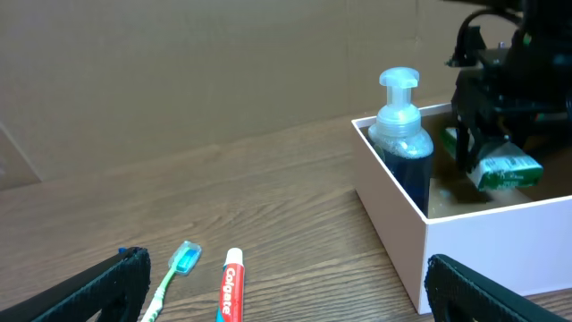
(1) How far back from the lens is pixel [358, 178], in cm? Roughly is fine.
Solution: 36 centimeters
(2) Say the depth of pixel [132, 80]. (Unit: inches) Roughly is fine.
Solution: 21 inches
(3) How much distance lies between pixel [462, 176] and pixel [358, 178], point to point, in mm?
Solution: 140 millimeters
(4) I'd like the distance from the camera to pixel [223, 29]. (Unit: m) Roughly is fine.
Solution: 0.51 meters
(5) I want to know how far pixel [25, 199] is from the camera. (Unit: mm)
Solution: 543 millimeters
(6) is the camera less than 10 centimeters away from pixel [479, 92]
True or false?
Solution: False
